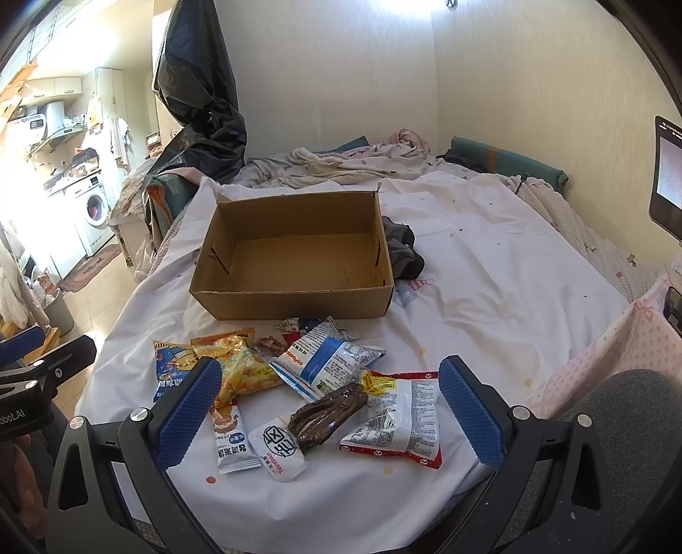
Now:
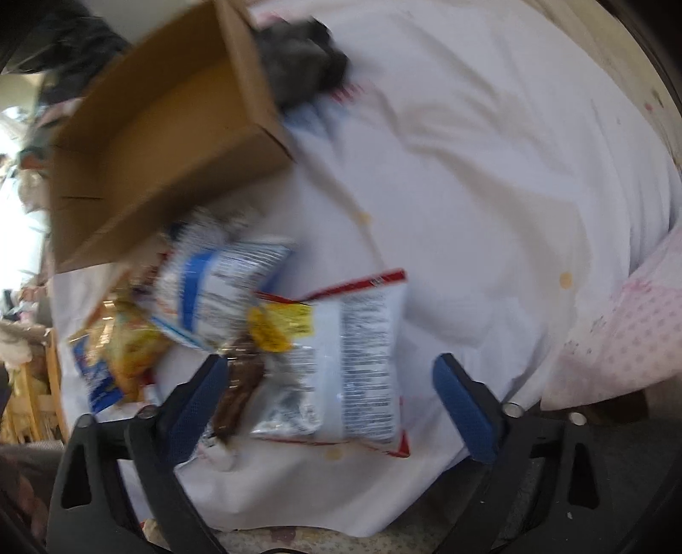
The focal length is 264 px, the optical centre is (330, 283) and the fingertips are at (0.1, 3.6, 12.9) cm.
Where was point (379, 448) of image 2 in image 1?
[423, 457]
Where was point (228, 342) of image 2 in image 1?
[338, 388]
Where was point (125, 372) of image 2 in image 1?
[232, 385]
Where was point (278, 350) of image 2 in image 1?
[376, 393]
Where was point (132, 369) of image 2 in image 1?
[238, 386]
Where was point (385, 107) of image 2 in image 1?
[438, 297]
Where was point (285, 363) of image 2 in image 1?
[378, 400]
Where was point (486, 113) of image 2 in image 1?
[494, 305]
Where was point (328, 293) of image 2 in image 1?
[403, 377]
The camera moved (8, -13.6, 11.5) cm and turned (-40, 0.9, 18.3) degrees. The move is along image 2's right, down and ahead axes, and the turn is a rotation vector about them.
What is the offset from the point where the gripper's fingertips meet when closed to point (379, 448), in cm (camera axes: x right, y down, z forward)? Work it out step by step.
Match in image 1: (423, 457)
Lens distortion: large, but it mostly cancels out here
Corrected for the turn = (423, 457) rotated by (40, -0.9, -18.3) degrees = (422, 224)
Parallax in y = 224 − 448 = -224 px
Pixels from centre = 224 − 283 = -59 px
Depth = (focal length × move down − pixels from centre × move ahead) ÷ parallax = (264 × (-13.6) − (-59) × 11.5) ÷ (-224) = (-3590.4 − (-678.5)) ÷ (-224) = -2911.9 ÷ (-224) = 13.0 cm
Right of the camera ≈ 2.9 cm
Down from the camera ≈ 9.6 cm
From the fingertips = (right, down, depth) − fingertips = (2.9, 9.6, 13.0) − (0.1, 3.6, 12.9) = (2.8, 6.0, 0.1) cm
Would closing now pinch that exact spot? no
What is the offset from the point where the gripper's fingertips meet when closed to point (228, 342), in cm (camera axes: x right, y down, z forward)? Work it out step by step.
Match in image 1: (338, 388)
Lens distortion: small
Corrected for the turn = (338, 388) rotated by (40, -0.9, -18.3) degrees = (336, 192)
Parallax in y = 192 − 342 = -150 px
Pixels from centre = 192 − 283 = -91 px
Depth = (focal length × move down − pixels from centre × move ahead) ÷ parallax = (264 × (-13.6) − (-91) × 11.5) ÷ (-150) = (-3590.4 − (-1046.5)) ÷ (-150) = -2543.9 ÷ (-150) = 17.0 cm
Right of the camera ≈ -7.0 cm
Down from the camera ≈ 4.1 cm
From the fingertips = (right, down, depth) − fingertips = (-7.0, 4.1, 17.0) − (0.1, 3.6, 12.9) = (-7.1, 0.5, 4.1) cm
Would closing now pinch that exact spot? no
